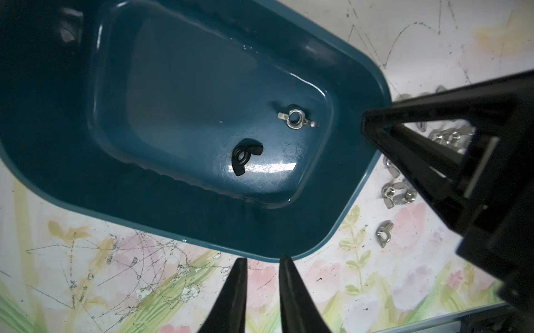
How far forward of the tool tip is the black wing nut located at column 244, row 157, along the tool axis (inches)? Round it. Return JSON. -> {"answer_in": 5}
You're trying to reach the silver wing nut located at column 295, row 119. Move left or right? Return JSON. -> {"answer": "right"}
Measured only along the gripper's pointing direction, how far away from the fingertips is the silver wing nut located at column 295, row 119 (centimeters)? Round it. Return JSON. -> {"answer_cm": 14}
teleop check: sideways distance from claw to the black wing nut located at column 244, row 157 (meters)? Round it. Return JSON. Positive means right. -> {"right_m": -0.02}
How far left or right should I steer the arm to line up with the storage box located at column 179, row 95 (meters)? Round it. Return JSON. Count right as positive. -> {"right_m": -0.08}
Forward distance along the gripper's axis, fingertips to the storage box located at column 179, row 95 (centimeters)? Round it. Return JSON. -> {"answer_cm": 13}
